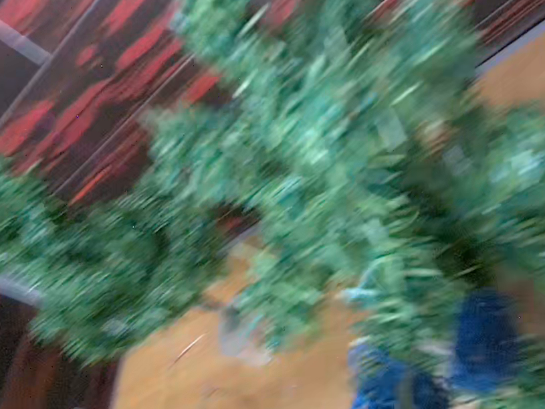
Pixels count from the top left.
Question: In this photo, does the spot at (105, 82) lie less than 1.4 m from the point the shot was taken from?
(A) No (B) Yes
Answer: (B)

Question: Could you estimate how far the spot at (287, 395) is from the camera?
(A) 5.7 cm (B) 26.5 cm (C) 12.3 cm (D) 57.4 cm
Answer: (D)

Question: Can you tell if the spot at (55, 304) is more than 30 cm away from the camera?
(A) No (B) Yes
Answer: (B)

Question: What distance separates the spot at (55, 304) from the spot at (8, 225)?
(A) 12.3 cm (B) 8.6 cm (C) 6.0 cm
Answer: (B)

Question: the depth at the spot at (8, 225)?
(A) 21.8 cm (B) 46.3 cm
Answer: (B)

